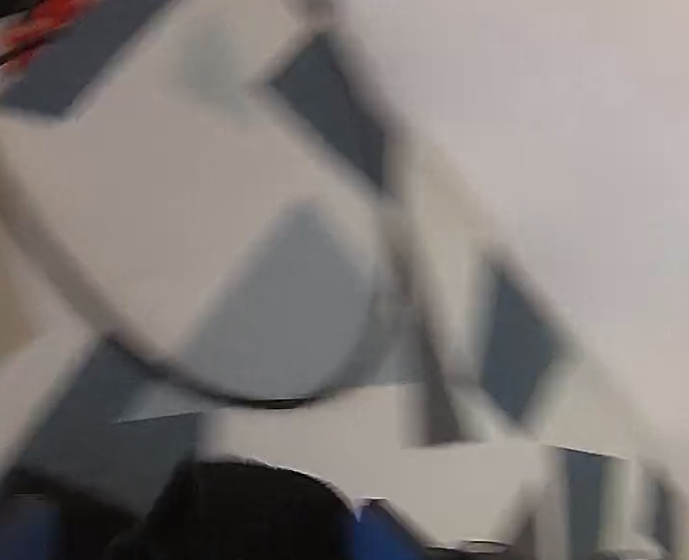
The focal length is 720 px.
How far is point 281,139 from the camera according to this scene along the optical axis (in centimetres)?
36.0

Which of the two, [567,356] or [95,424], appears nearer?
[95,424]

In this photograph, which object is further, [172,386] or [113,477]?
[172,386]

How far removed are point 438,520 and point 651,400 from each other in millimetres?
292

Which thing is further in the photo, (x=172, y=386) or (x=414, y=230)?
(x=414, y=230)

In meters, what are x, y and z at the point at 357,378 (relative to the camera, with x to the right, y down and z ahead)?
(0.007, 0.047, 0.342)

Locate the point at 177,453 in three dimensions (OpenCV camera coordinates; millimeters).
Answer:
(-61, 64, 256)

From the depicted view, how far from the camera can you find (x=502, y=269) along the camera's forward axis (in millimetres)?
484

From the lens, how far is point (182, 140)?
1.021ft

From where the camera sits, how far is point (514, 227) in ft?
1.581

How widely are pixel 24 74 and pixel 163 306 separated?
0.364 ft

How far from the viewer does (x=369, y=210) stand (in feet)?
1.292

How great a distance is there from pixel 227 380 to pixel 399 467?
0.106 m

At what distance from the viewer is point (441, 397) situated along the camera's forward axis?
0.386 m

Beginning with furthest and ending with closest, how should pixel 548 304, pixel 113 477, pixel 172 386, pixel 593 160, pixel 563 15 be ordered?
1. pixel 548 304
2. pixel 593 160
3. pixel 563 15
4. pixel 172 386
5. pixel 113 477

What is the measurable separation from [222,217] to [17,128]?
9.9cm

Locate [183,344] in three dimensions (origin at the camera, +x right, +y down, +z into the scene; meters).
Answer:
(-0.063, 0.025, 0.277)

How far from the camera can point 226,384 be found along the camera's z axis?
286 millimetres

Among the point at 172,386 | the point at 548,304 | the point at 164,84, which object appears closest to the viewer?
the point at 172,386

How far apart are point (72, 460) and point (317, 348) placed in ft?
0.441

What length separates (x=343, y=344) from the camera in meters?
0.343

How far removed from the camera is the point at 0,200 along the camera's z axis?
0.238 metres

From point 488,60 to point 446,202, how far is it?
0.316 ft
